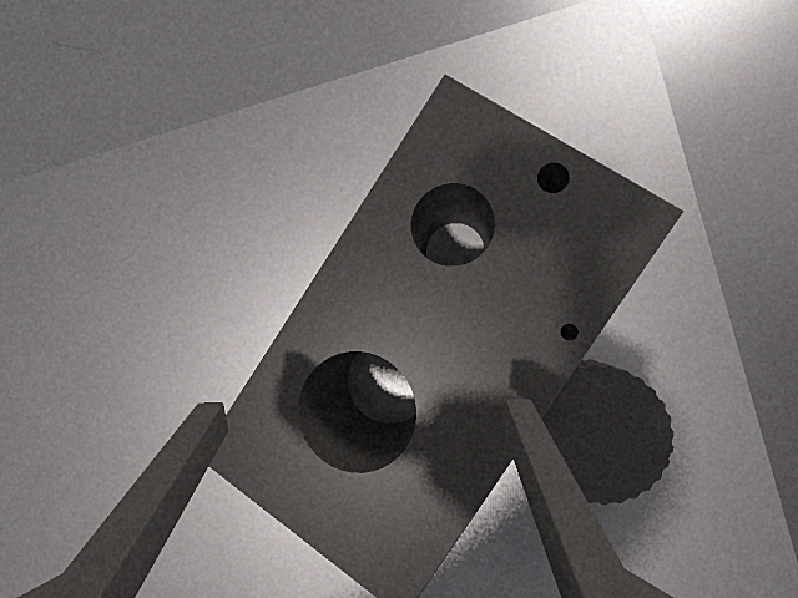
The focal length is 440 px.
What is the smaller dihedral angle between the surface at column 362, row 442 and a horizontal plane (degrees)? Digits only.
90
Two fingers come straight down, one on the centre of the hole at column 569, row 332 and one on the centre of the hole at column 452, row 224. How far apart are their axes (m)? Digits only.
0.053
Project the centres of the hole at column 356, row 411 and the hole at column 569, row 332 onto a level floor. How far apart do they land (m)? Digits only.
0.077
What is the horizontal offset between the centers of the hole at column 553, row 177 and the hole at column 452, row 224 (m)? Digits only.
0.037
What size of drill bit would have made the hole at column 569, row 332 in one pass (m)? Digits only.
0.006
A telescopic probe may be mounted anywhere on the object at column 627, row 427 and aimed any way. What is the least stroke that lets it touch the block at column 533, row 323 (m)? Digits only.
0.005
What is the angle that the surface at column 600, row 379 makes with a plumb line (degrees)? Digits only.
90
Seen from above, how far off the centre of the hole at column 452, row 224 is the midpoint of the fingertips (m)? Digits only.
0.062
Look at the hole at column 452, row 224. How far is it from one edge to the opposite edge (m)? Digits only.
0.029
